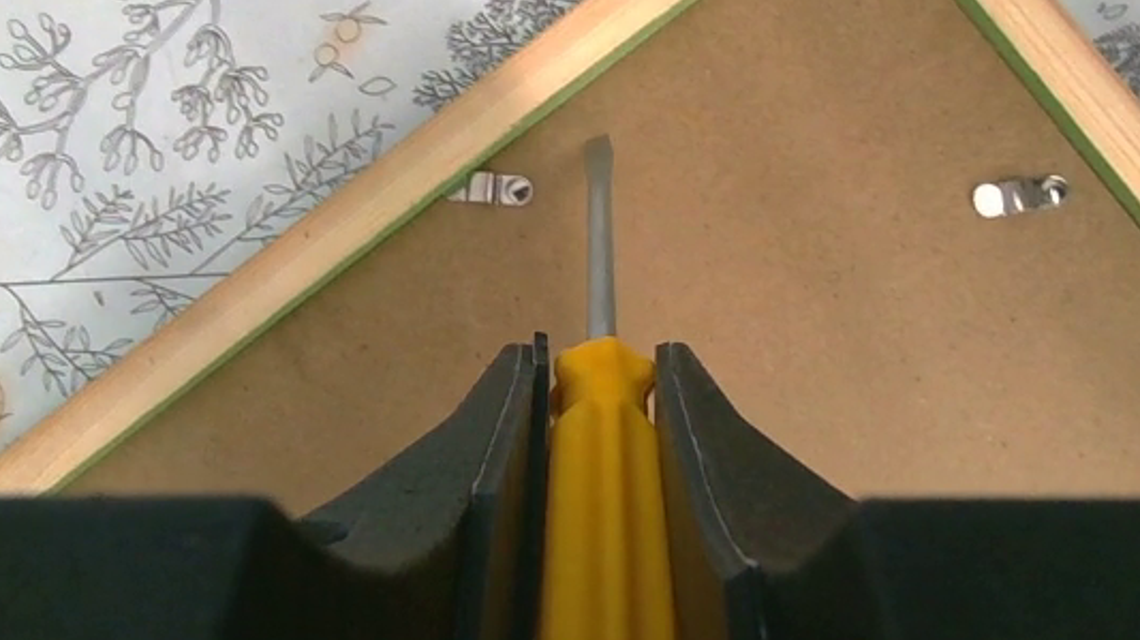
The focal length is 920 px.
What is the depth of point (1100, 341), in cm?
22.1
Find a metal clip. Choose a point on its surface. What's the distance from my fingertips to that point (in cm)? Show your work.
Where the fingertips would meet: pixel (604, 353), depth ≈ 14.9 cm
Metal clip: pixel (490, 189), depth ≈ 23.2 cm
Forward = object depth - fingertip depth = 23.2 - 14.9 = 8.3 cm
Right of the fingertips ≈ -3.0 cm
Down from the fingertips ≈ -3.1 cm
Total distance = √(forward² + right² + down²) = √(8.3² + (-3.0)² + (-3.1)²) = 9.4 cm
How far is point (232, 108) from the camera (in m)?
0.251
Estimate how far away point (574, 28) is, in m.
0.225
